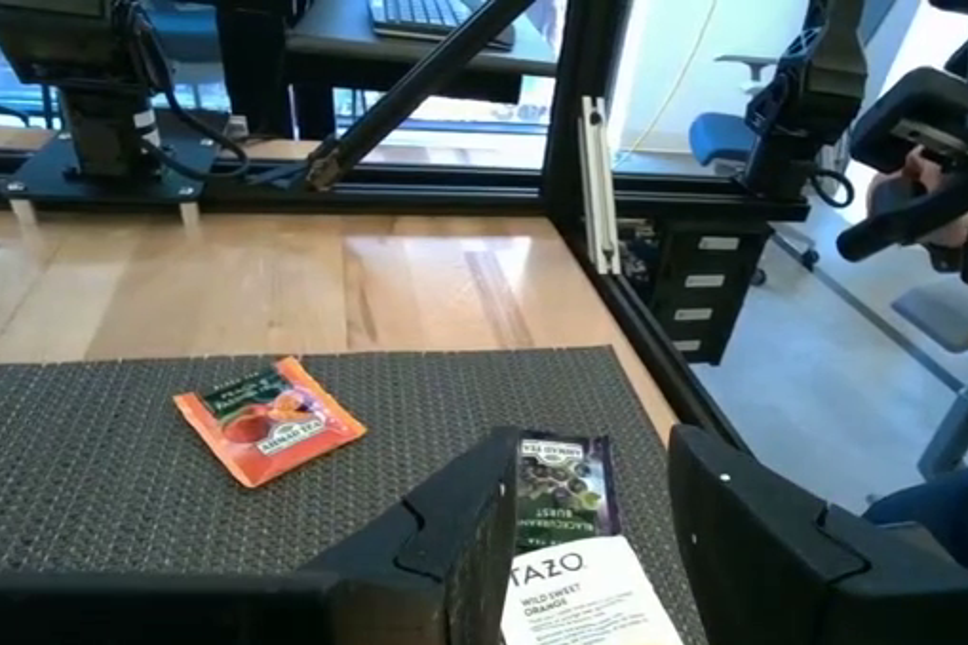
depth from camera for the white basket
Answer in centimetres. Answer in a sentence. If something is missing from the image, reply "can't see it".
can't see it
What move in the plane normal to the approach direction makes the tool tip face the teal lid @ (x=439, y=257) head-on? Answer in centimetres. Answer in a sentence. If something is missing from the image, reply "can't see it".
can't see it
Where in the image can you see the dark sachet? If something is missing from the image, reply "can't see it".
(x=561, y=482)
